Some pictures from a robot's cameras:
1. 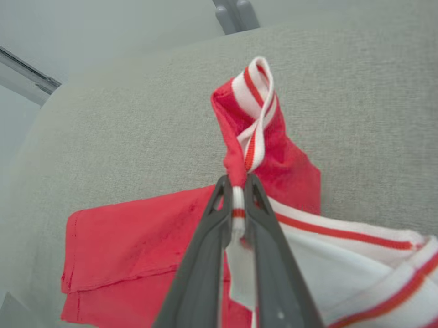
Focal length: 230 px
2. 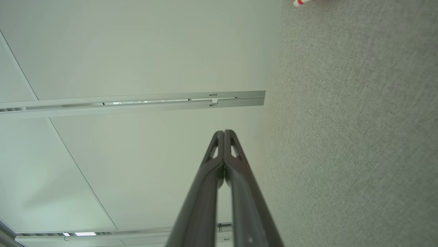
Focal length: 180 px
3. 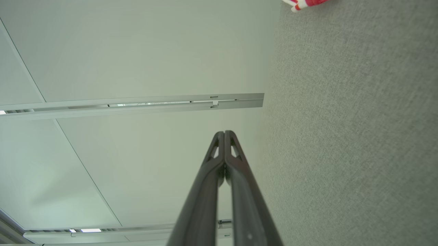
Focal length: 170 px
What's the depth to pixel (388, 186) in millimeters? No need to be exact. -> 117
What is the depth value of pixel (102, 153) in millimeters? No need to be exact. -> 906
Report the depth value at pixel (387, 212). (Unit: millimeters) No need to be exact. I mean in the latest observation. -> 118
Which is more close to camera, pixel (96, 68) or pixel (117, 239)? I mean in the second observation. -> pixel (96, 68)
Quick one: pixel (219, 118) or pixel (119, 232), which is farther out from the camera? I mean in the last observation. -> pixel (119, 232)
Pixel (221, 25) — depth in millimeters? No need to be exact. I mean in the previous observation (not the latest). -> 631
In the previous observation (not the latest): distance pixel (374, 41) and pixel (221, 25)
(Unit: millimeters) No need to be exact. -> 594
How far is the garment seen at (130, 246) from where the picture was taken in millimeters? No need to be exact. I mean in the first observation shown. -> 247
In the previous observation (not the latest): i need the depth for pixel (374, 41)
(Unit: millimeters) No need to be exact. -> 127
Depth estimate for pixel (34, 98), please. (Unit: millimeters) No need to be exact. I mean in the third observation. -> 727
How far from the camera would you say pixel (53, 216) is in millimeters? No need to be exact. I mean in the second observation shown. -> 1133
